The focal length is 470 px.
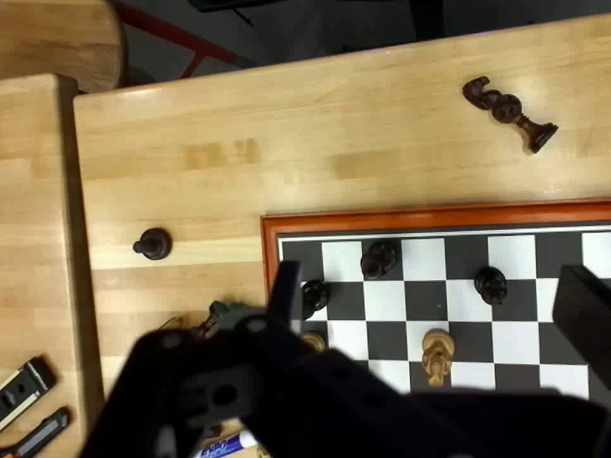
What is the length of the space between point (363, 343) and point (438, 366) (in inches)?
3.85

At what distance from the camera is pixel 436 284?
439mm

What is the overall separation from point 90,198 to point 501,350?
0.486m

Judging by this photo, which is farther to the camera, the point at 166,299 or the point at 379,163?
the point at 166,299

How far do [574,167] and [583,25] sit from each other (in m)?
0.125

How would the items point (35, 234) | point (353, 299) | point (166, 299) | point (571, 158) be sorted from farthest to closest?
point (35, 234)
point (166, 299)
point (353, 299)
point (571, 158)

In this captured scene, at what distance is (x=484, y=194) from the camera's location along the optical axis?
16.91 inches

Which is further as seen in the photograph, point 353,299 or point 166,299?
point 166,299

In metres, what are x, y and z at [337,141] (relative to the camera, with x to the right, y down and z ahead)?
(0.032, -0.089, 0.472)

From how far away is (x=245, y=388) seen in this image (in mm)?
114

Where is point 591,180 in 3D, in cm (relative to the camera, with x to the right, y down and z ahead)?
(25.7, -4.3, 39.9)

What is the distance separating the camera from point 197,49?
149.1 cm

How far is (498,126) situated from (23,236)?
56.6 cm

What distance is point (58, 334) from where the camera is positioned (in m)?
0.602

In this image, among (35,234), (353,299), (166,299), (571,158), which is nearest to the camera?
(571,158)

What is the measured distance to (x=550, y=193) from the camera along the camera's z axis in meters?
0.411

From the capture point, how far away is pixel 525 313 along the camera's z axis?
0.415 metres

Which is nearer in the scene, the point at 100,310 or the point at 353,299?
the point at 353,299

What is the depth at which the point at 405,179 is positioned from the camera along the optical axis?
452 mm

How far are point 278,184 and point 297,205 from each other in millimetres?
31

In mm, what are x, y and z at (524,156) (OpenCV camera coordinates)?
(202, -67, 416)

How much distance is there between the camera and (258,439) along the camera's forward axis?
111mm

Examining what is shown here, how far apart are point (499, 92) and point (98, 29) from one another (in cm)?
81.8
